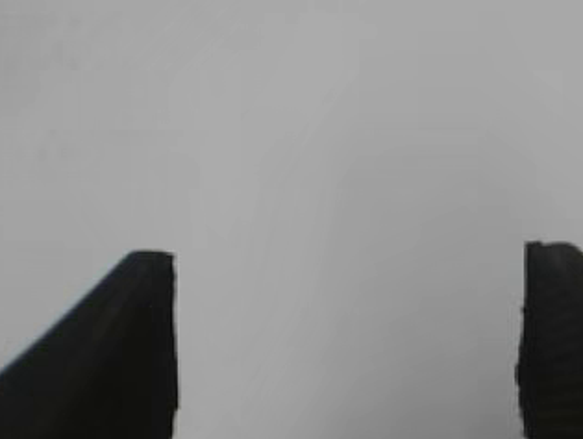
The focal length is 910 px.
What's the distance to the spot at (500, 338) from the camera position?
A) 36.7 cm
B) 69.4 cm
A)
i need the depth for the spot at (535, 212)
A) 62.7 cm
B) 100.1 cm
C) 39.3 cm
C)
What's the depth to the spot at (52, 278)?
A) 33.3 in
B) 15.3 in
B)
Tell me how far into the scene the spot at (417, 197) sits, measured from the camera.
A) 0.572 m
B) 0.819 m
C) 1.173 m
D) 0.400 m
D)
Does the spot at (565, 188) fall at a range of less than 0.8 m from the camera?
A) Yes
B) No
A)
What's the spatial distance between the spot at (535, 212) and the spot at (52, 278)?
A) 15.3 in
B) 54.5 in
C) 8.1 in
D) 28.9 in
C)
